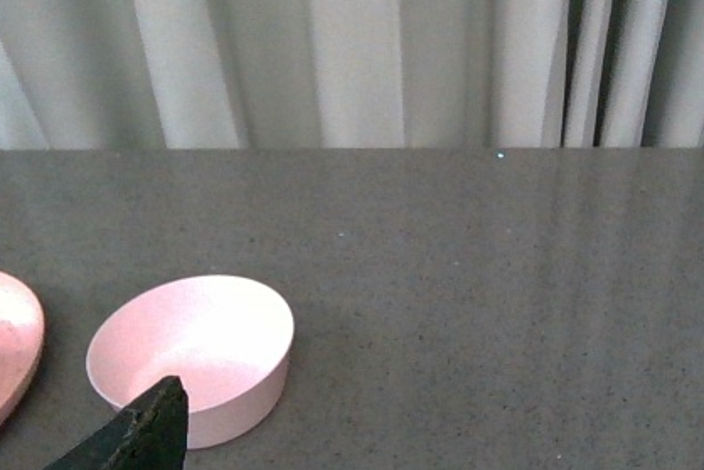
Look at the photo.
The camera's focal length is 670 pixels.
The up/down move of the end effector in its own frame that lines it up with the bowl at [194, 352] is 0.214 m down.
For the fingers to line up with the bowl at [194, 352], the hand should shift 0.152 m to the left.
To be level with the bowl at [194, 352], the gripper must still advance 0.272 m.
